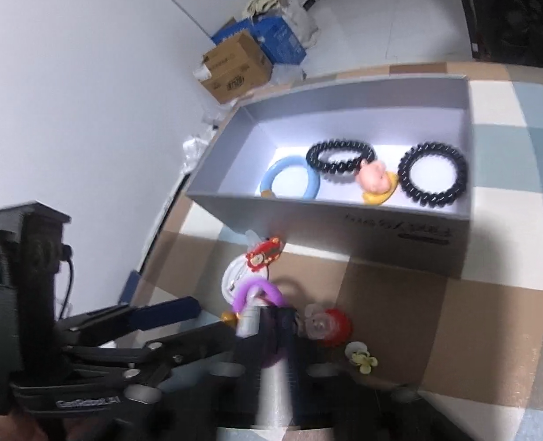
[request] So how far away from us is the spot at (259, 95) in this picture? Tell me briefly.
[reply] The camera is 13.7 inches from the spot at (259, 95).
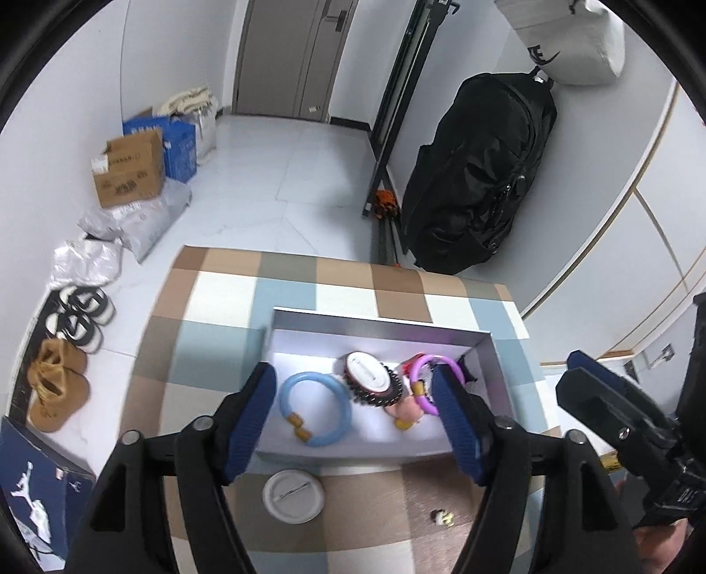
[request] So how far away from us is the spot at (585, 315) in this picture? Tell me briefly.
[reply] The camera is 19.1 inches from the spot at (585, 315).
